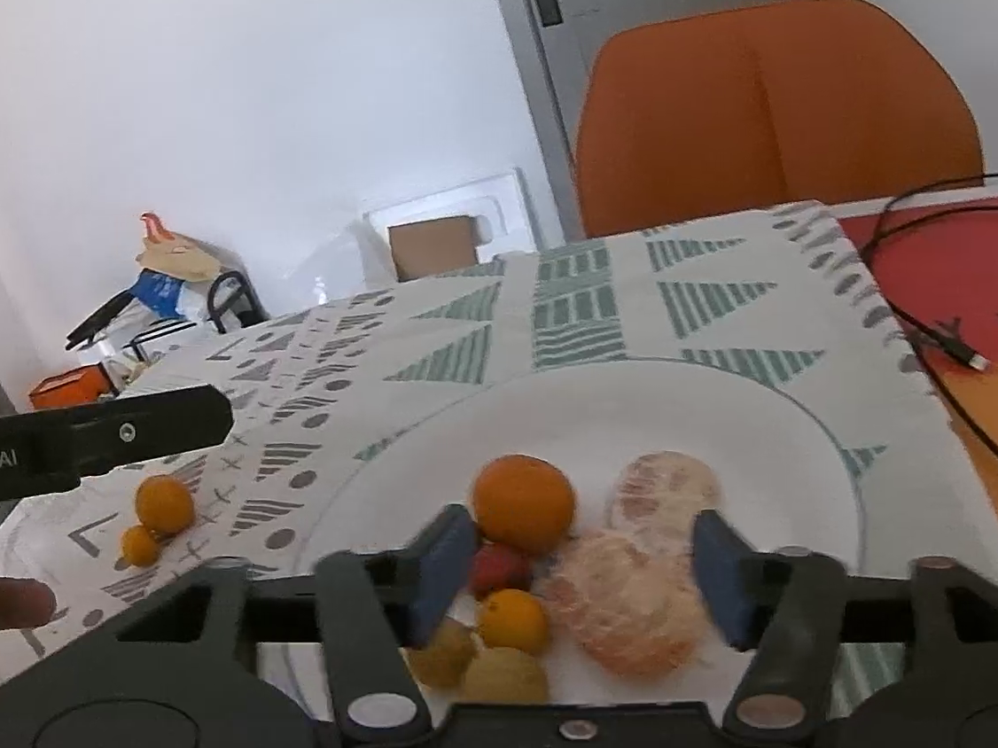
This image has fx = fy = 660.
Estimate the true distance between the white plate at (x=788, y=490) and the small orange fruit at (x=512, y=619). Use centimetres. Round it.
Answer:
around 11 centimetres
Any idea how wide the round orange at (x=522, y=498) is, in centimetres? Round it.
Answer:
around 4 centimetres
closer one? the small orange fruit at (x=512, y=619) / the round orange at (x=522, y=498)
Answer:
the small orange fruit
